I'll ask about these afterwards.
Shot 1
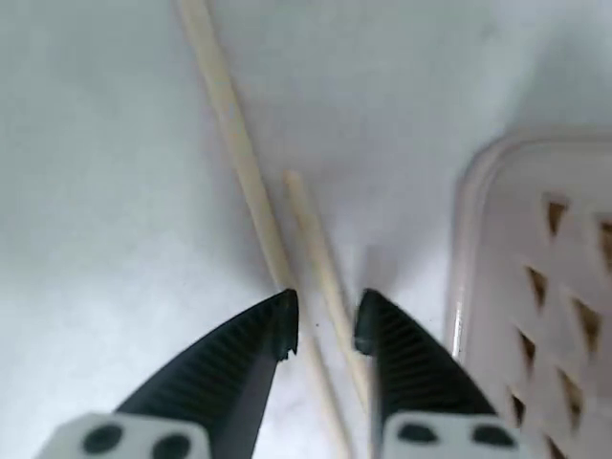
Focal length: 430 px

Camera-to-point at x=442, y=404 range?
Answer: Depth: 85 millimeters.
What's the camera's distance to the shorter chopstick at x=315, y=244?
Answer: Depth: 143 millimeters.
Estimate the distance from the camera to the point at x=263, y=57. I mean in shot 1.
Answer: Looks like 122 millimeters.
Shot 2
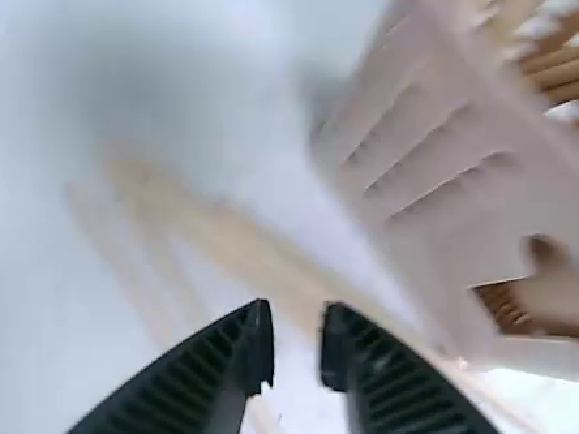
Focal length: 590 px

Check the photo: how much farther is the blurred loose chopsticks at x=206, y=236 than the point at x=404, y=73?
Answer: Close to 91 millimeters.
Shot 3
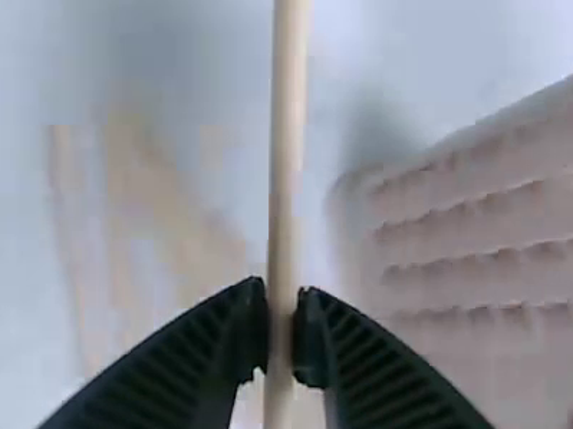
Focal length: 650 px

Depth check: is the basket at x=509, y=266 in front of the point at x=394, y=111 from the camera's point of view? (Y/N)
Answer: Y.
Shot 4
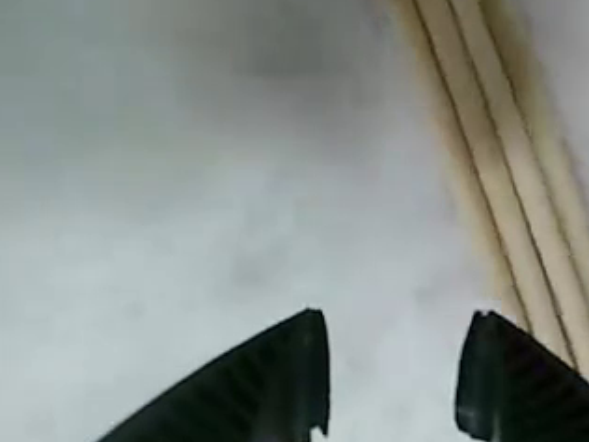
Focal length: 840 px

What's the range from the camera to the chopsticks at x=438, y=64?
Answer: Estimated at 160 millimeters.
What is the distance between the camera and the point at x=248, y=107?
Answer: Roughly 161 millimeters from the viewpoint.
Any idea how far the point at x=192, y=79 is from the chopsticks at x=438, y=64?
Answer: Just about 47 millimeters.
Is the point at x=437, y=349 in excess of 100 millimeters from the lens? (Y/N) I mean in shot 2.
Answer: Y.
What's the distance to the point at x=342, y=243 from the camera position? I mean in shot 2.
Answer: Close to 271 millimeters.
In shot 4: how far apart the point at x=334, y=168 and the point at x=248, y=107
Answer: About 21 millimeters apart.
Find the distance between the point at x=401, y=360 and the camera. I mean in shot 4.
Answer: Roughly 174 millimeters.
